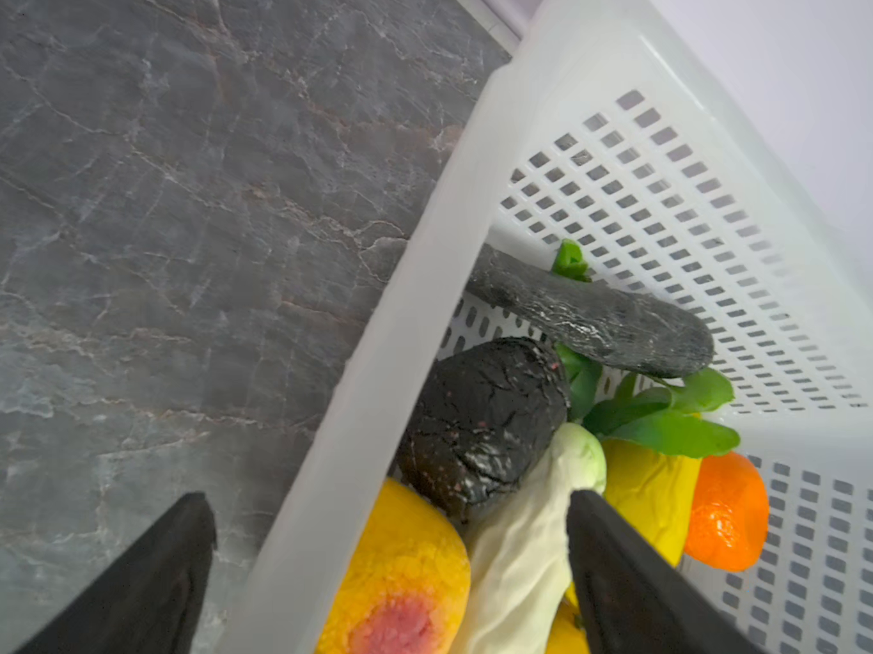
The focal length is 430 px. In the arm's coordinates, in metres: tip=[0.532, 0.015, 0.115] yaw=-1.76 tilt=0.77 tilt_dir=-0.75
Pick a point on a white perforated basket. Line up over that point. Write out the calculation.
White perforated basket: at (646, 172)
Spot straight below the gripper: (272, 441)
Gap right in the picture ≈ 0.127 m
Gap up in the picture ≈ 0.101 m
Picture right, in the arm's axes = (cos(yaw), sin(yaw)) = (cos(-1.76), sin(-1.76)) = (-0.188, -0.982)
Picture up, in the arm's axes = (-sin(yaw), cos(yaw)) = (0.982, -0.188)
Move = gap right × picture right + gap up × picture up = 0.127 × (-0.188, -0.982) + 0.101 × (0.982, -0.188) = (0.075, -0.144) m
New position = tip + move = (0.532, 0.015) + (0.075, -0.144) = (0.607, -0.129) m
Distance to move = √(0.075² + (-0.144)²) = 0.162 m
Lined up before the move (within 0.02 m)? 0.162 ≥ 0.02, so no
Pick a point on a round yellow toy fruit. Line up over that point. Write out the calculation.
Round yellow toy fruit: at (398, 603)
Spot straight below the gripper: (272, 441)
Gap right in the picture ≈ 0.023 m
Gap up in the picture ≈ -0.034 m
Picture right, in the arm's axes = (cos(yaw), sin(yaw)) = (cos(-1.76), sin(-1.76)) = (-0.188, -0.982)
Picture up, in the arm's axes = (-sin(yaw), cos(yaw)) = (0.982, -0.188)
Move = gap right × picture right + gap up × picture up = 0.023 × (-0.188, -0.982) + (-0.034) × (0.982, -0.188) = (-0.038, -0.016) m
New position = tip + move = (0.532, 0.015) + (-0.038, -0.016) = (0.494, -0.001) m
Distance to move = √((-0.038)² + (-0.016)²) = 0.041 m
Lined up before the move (within 0.02 m)? 0.041 ≥ 0.02, so no
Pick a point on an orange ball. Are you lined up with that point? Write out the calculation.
Orange ball: at (727, 534)
Spot straight below the gripper: (272, 441)
Gap right in the picture ≈ 0.230 m
Gap up in the picture ≈ -0.057 m
Picture right, in the arm's axes = (cos(yaw), sin(yaw)) = (cos(-1.76), sin(-1.76)) = (-0.188, -0.982)
Picture up, in the arm's axes = (-sin(yaw), cos(yaw)) = (0.982, -0.188)
Move = gap right × picture right + gap up × picture up = 0.230 × (-0.188, -0.982) + (-0.057) × (0.982, -0.188) = (-0.099, -0.215) m
New position = tip + move = (0.532, 0.015) + (-0.099, -0.215) = (0.433, -0.200) m
Distance to move = √((-0.099)² + (-0.215)²) = 0.237 m
Lined up (within 0.02 m)? 0.237 ≥ 0.02, so no
